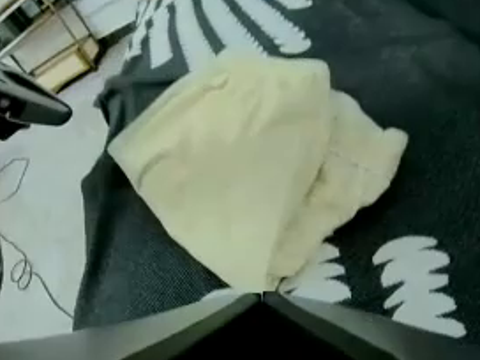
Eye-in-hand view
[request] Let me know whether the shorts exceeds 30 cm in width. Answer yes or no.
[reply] No.
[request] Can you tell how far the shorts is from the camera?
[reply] 21.9 cm.
